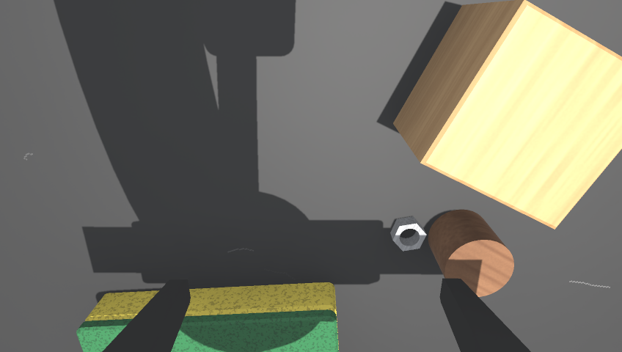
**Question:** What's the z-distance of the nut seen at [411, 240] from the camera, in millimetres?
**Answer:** 179 millimetres.

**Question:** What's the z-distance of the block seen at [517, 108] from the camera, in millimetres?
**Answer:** 110 millimetres.

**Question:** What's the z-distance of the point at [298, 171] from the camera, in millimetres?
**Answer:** 171 millimetres.

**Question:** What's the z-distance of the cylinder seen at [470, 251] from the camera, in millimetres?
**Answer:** 154 millimetres.

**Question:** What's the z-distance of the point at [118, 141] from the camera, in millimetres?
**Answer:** 168 millimetres.

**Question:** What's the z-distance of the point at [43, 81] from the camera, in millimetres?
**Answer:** 159 millimetres.

